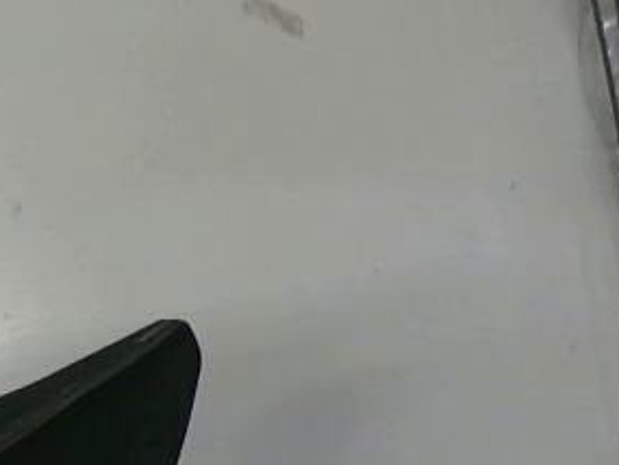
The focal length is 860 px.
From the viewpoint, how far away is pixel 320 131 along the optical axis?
16.30 inches

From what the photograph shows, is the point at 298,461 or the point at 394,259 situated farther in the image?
the point at 394,259

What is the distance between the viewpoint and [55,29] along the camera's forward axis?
0.384 m

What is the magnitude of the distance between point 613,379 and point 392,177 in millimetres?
166

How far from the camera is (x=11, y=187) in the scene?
14.49 inches

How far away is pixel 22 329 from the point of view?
36.1cm

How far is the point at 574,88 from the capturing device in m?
0.468

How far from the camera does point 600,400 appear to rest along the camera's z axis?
17.36 inches

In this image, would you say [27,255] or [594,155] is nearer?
[27,255]

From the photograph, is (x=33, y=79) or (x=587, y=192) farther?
(x=587, y=192)

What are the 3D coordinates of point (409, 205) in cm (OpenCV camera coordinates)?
(5.0, -1.3, 42.3)

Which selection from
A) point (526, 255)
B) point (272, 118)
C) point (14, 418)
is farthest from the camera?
point (526, 255)

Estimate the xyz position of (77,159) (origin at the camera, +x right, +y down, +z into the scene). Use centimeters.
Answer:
(-9.5, -3.0, 37.8)

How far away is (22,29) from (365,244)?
17.4 cm

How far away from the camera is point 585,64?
1.551 feet

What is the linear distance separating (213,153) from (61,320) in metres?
0.096

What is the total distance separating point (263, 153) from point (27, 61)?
0.104 m

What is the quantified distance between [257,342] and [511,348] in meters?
0.133

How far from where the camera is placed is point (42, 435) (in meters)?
0.103

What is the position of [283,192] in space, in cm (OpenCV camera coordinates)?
(-1.1, -1.8, 40.4)

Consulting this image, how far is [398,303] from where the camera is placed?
41.3cm

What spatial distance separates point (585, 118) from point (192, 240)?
9.08 inches

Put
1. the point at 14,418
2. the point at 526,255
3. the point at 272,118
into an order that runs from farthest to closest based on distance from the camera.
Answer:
the point at 526,255 → the point at 272,118 → the point at 14,418
